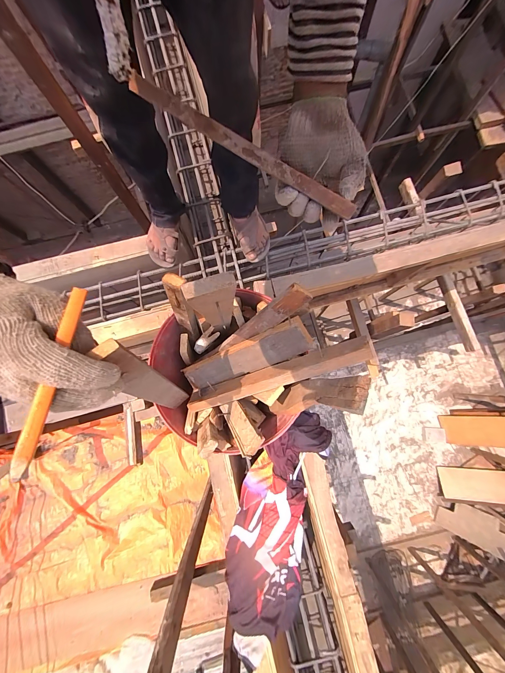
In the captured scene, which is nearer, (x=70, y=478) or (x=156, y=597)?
(x=156, y=597)

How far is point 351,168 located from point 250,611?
3.443 feet

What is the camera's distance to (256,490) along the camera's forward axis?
0.817 metres

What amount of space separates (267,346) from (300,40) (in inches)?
15.44

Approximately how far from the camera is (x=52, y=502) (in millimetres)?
2118

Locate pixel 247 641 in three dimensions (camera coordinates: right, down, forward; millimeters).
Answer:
(-14, 839, 728)

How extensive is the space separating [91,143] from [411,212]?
5.405ft

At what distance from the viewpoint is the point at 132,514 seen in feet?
6.875

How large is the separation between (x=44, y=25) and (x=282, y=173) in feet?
1.523

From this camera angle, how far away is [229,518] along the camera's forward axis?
780 mm

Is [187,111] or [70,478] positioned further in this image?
[70,478]

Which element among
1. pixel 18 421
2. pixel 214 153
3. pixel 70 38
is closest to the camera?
pixel 70 38

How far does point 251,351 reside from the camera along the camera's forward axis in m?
0.478

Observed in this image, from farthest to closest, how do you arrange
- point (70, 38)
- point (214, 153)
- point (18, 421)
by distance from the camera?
point (18, 421) > point (214, 153) > point (70, 38)

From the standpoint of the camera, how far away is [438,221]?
46.50 inches

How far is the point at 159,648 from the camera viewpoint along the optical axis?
779 millimetres

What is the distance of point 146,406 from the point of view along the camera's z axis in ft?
3.934

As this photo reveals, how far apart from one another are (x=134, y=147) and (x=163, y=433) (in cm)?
206.8

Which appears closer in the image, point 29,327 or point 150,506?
point 29,327

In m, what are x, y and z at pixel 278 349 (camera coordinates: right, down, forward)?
(0.045, 0.022, 0.462)

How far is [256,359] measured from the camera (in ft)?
1.585

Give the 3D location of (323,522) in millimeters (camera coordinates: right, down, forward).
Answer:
(207, 546, 778)

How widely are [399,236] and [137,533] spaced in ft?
8.812
